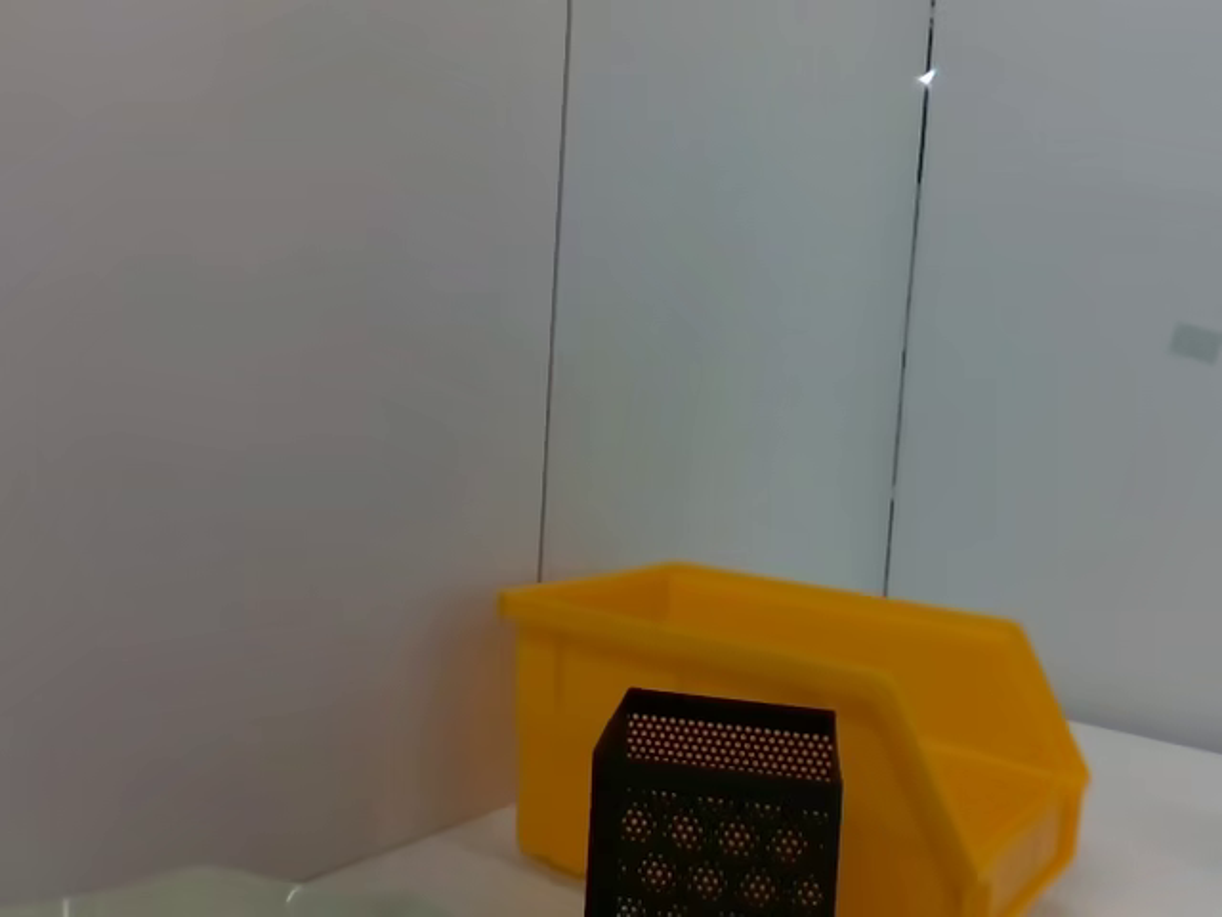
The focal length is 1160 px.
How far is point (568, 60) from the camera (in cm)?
56.8
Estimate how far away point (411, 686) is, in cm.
51.4
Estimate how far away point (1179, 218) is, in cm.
76.7
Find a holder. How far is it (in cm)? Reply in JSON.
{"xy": [716, 812], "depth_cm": 33.2}
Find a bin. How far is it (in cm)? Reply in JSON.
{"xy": [764, 652], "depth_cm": 42.7}
